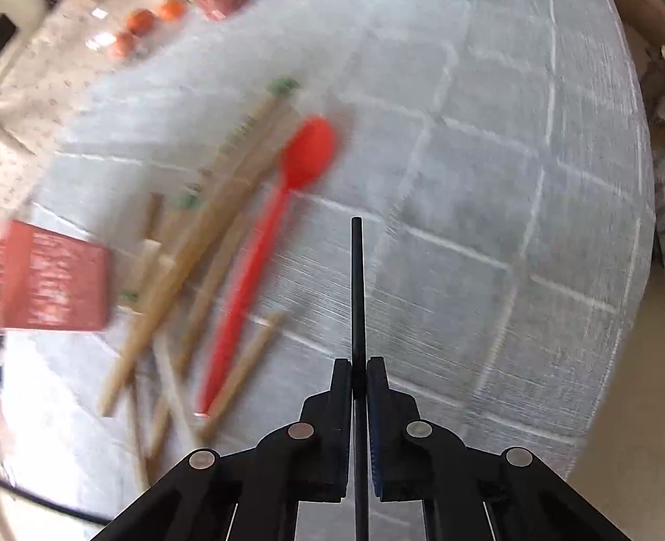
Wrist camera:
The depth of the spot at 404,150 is 169 mm.
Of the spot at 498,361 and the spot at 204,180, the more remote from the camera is the spot at 204,180.
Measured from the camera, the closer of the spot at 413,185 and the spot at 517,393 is the spot at 517,393.
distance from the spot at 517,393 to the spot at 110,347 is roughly 272 mm
